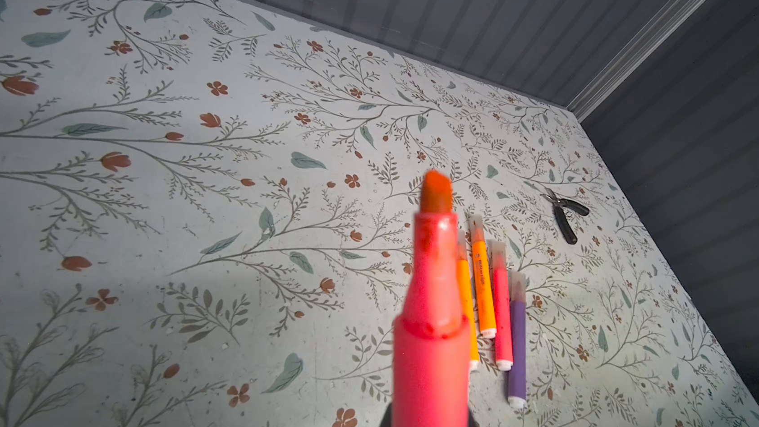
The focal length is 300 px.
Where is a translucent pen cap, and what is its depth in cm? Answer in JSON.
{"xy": [477, 230], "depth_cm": 34.8}
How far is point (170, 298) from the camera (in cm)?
19.2
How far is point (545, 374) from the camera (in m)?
0.311
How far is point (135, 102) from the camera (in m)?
0.238
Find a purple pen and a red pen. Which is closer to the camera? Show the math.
Purple pen: at (516, 397), depth ≈ 26.5 cm
Red pen: at (432, 326), depth ≈ 5.3 cm
Comparison: 5.3 < 26.5
Closer to the camera: red pen
